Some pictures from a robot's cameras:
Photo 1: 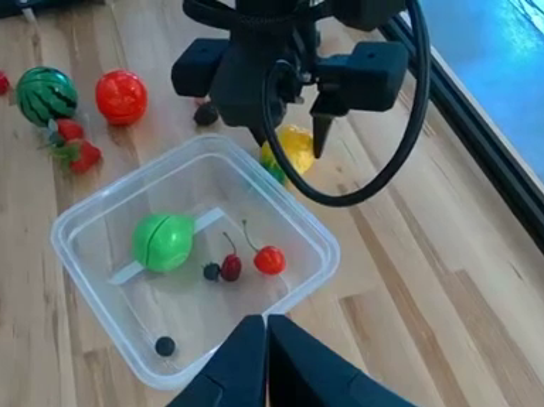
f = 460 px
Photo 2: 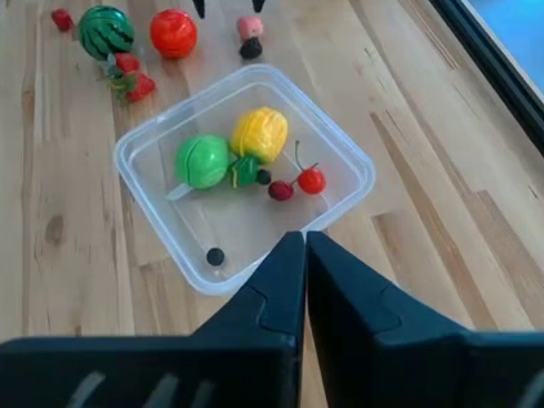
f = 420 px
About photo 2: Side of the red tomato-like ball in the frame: left.
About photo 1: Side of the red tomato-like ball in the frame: left.
